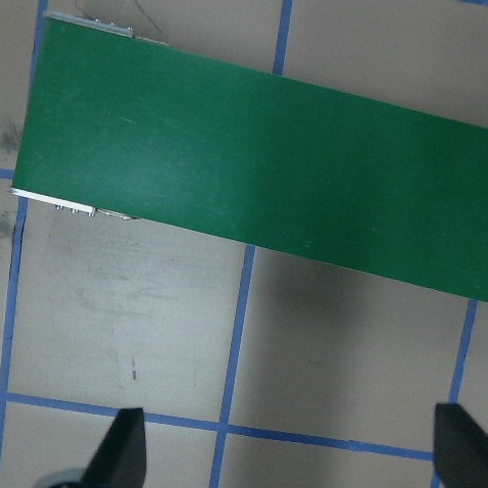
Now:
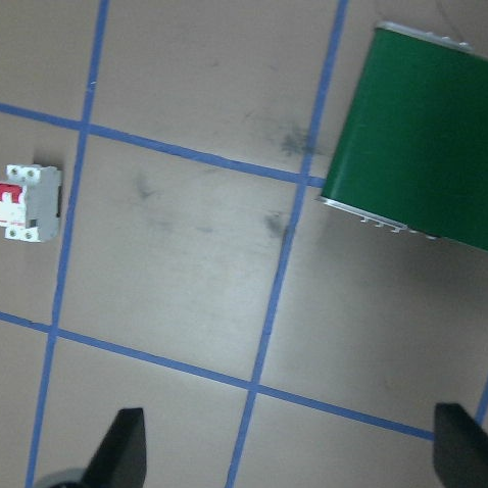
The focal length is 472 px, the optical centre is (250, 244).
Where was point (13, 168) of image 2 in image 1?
out of view
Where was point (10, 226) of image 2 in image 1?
out of view
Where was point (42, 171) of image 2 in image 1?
out of view
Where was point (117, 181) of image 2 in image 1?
out of view
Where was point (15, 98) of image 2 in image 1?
out of view
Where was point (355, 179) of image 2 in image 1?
[41, 167]
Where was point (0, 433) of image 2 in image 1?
out of view
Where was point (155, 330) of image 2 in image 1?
out of view
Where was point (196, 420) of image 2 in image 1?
out of view
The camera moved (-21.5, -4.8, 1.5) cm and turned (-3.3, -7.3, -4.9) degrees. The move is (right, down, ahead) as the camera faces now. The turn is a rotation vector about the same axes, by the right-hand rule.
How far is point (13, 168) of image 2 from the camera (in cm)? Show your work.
Same point in image 1: out of view, so can't triangulate
Estimated depth ≈ 47.7 cm
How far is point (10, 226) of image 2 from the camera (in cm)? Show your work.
Same point in image 1: out of view, so can't triangulate
Estimated depth ≈ 47.8 cm
